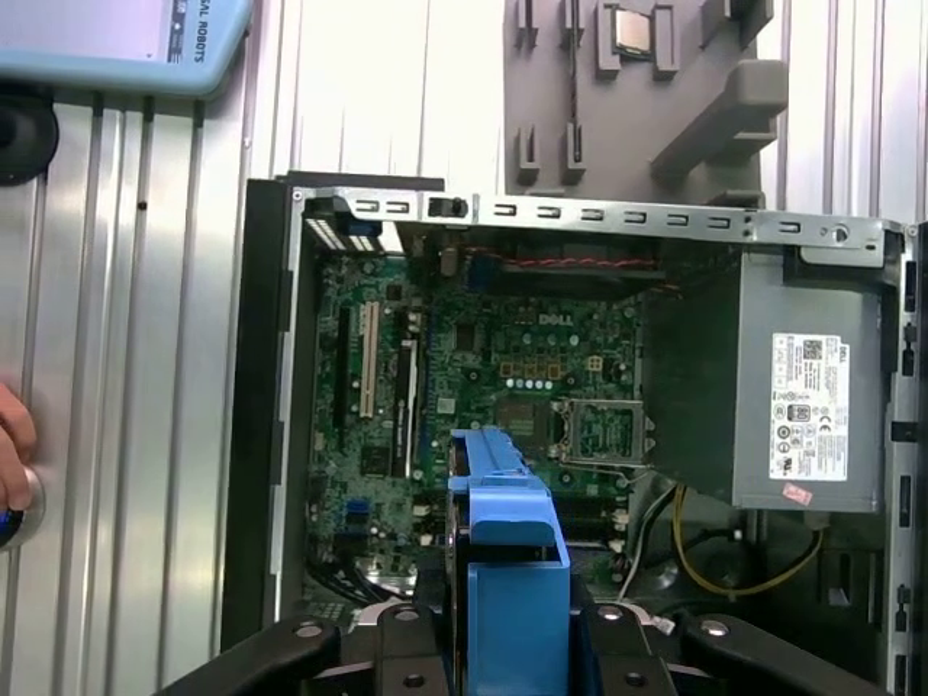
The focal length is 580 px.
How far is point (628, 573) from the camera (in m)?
0.44
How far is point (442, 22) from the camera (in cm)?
47.0
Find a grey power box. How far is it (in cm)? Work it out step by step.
Position in the image: (805, 392)
Edges: (764, 251), (764, 508)
Size in the image = 508 - 251 = 257 px
True size ≈ 13.7 cm
Depth = focal length × true size / size in the image = 580 × 13.7 / 257 = 30.9 cm
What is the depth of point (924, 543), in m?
0.29
